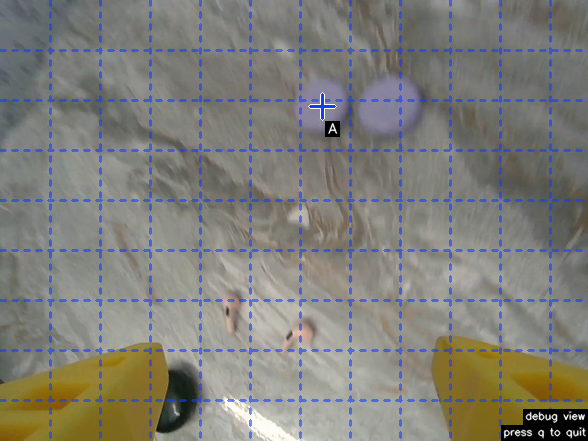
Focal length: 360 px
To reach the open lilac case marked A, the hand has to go right.
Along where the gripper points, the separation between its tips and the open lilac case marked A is 24.7 cm.
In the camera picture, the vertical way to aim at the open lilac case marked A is up.
